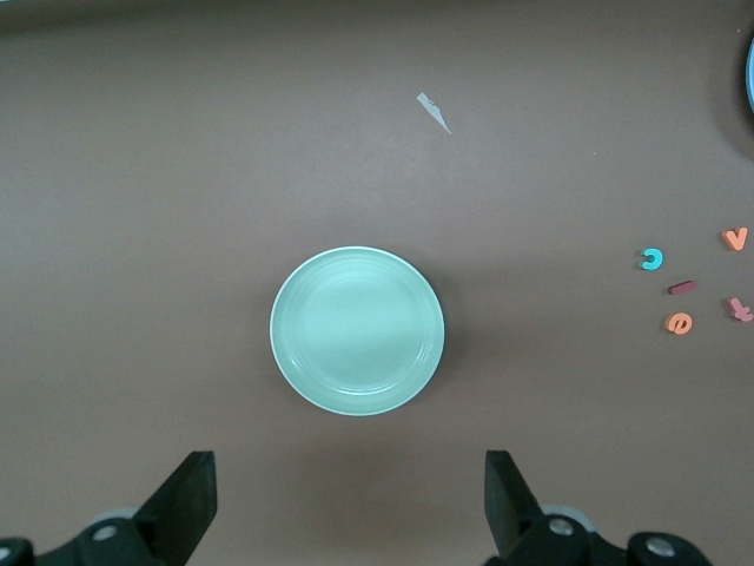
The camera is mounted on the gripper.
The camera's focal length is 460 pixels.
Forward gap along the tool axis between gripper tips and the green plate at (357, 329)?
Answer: 14.6 inches
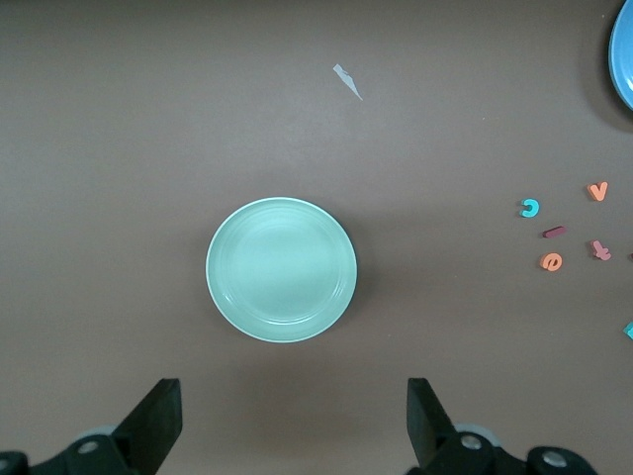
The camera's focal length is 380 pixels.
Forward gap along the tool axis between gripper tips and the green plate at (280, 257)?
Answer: 14.1 inches
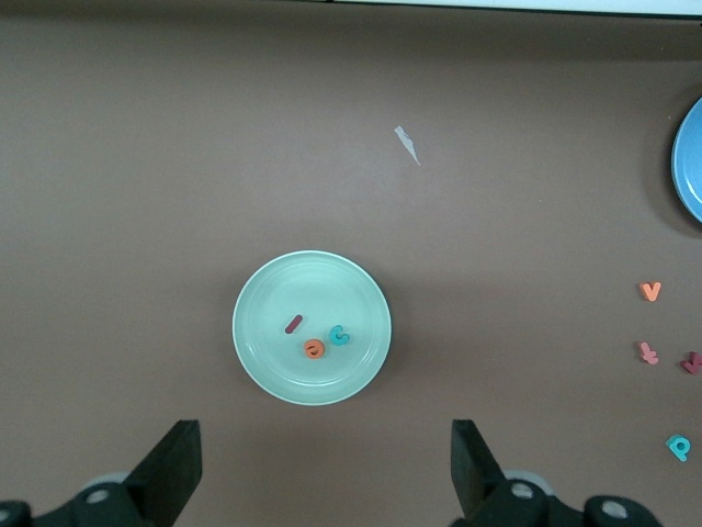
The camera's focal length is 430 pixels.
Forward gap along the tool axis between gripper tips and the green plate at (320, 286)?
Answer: 15.0 inches
